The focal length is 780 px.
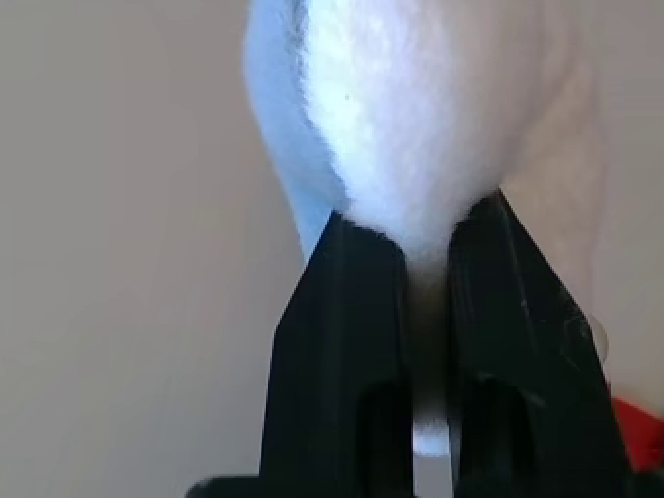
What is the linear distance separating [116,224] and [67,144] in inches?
1.60

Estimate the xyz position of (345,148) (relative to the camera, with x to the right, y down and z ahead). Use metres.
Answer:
(0.002, -0.013, 0.101)

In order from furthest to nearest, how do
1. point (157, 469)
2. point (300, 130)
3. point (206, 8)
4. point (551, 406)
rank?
point (206, 8)
point (157, 469)
point (300, 130)
point (551, 406)

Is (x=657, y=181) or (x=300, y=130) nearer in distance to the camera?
(x=300, y=130)

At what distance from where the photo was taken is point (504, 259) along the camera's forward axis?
9.4 cm

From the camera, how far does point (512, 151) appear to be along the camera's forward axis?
0.108 meters

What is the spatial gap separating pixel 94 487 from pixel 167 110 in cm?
12.8

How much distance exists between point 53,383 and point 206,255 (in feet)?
0.180

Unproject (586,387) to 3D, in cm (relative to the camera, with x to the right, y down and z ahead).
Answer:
(2.5, 1.4, 7.8)

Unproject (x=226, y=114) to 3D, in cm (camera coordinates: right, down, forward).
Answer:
(-3.7, -4.7, 26.9)

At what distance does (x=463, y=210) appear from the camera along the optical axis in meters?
0.102

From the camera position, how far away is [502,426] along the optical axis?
82 millimetres

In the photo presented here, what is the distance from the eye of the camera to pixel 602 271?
228 mm

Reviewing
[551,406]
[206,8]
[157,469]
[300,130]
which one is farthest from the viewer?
[206,8]

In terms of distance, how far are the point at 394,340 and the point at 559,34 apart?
5.6cm

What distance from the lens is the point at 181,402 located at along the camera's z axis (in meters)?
0.214

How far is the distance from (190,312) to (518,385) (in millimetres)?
162

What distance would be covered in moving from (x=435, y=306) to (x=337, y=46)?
37 mm

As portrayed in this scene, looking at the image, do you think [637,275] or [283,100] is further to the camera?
[637,275]

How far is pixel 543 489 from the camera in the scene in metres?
0.069

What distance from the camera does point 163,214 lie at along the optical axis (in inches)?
9.76

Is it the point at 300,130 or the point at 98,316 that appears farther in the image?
the point at 98,316

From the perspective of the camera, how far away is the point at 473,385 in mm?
81
